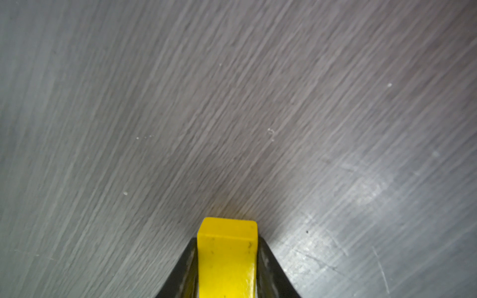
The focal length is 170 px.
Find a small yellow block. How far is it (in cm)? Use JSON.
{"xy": [227, 238], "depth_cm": 8.0}
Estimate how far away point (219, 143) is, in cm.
9.1
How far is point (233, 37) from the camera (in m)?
0.08
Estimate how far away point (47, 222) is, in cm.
12.1
